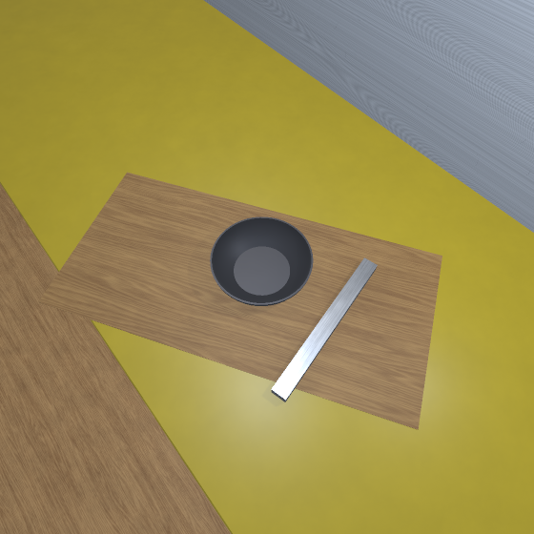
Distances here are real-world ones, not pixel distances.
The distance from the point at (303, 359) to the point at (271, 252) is 20.4 cm.
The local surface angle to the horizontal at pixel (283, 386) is 0°.
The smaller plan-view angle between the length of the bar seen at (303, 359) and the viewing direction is 36°.
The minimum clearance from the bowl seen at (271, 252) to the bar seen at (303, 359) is 5.3 cm.
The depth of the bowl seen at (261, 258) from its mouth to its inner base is 4.0 cm.
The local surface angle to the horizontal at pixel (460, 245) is 0°.
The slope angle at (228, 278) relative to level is 38°.
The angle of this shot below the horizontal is 60°.
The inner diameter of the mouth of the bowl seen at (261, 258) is 16.3 cm.
